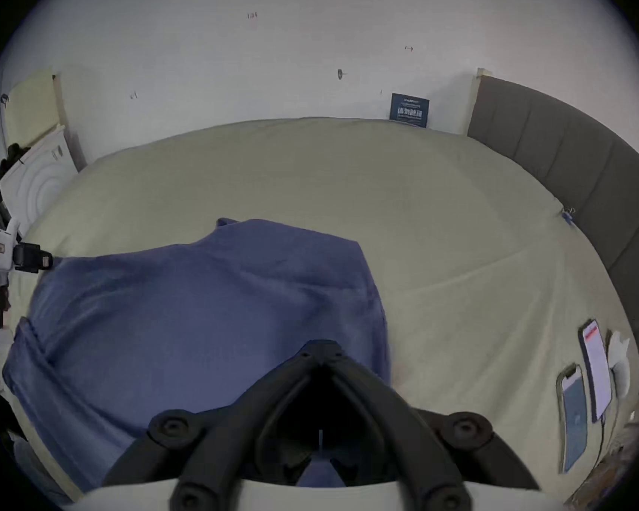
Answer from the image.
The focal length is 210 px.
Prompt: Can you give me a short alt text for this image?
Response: A black gripper over a bed with a rumpled blue cloth and two phones.

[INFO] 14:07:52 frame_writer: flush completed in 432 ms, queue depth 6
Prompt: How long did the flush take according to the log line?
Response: The flush took 432 ms.

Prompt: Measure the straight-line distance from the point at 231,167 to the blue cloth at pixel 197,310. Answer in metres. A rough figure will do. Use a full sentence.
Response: Measured in 3D, the distance from the point at 231,167 to the blue cloth at pixel 197,310 is 0.32 m.

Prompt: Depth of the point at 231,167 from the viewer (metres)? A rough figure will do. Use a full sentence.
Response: The estimated depth of the point at 231,167 from the camera is 0.38 m.

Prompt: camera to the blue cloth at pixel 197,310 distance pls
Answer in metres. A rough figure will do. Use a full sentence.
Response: In this image, the depth of the blue cloth at pixel 197,310 is roughly 0.16 m.

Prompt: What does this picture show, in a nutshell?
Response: It shows a wide-angle view of a bed with a blue cloth lying on its pale sheet, seen from above a black gripper.

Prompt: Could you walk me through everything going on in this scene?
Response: A blue cloth is spread over the left part of a bed covered with a pale beige-green sheet, and a black gripper reaches in from the bottom edge. Two phones lie near the right edge of the bed, below a gray padded headboard. A dark blue card or booklet with light lettering stands against the pale wall at the back.

